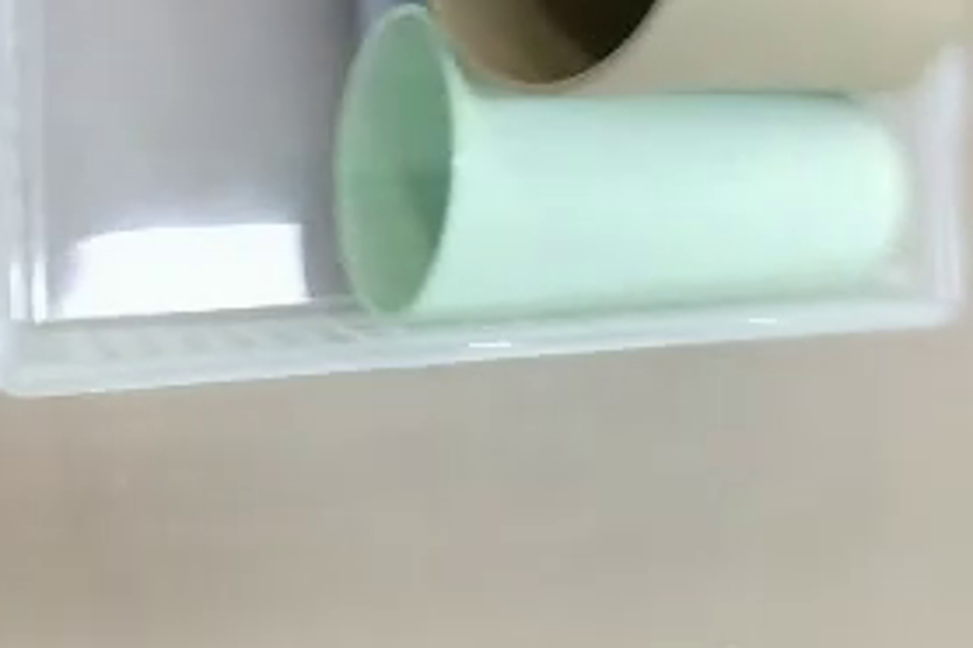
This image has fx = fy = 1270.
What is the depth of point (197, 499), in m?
0.380
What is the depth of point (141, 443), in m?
0.375
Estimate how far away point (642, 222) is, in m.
0.318
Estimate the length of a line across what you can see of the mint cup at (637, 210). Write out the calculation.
Physical size: about 16.9 cm
Opposite edges: (338, 147), (885, 264)
Apparent size = sqrt((885 - 338)^2 + (264 - 147)^2) = 559 px
